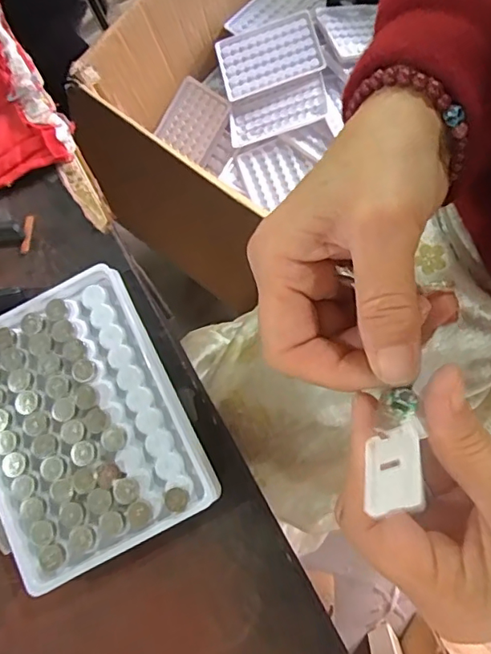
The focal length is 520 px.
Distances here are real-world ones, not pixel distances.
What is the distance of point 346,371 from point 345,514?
5.0 centimetres

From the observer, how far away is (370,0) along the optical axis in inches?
25.97

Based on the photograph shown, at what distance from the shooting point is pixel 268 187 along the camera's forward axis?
65.1 centimetres

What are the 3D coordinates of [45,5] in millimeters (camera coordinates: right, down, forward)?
(-242, -392, 641)

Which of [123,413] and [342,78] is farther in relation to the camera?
[342,78]

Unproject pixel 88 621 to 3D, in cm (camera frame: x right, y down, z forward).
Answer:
(-7.5, 14.1, 26.0)

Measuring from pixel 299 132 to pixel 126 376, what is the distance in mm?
490

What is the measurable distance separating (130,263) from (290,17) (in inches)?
22.26

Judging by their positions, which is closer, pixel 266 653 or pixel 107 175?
pixel 266 653

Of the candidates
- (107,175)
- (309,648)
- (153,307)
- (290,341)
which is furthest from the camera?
(107,175)

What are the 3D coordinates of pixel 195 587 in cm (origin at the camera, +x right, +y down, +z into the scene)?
(-2.3, 12.5, 25.6)

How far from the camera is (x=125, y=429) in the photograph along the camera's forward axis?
0.845ft

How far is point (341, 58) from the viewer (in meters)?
0.643

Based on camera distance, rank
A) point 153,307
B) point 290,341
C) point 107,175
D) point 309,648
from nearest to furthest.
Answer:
point 290,341 → point 309,648 → point 153,307 → point 107,175

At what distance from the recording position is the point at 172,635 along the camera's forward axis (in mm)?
253

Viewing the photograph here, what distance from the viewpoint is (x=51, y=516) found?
9.97 inches

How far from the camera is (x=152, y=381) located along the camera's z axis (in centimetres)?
26.3

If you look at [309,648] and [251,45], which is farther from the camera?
[251,45]

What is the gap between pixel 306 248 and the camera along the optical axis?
0.624ft

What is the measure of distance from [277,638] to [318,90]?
0.599 metres

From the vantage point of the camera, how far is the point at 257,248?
0.640 feet

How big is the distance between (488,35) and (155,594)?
288 millimetres

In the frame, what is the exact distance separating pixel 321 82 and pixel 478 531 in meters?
0.600
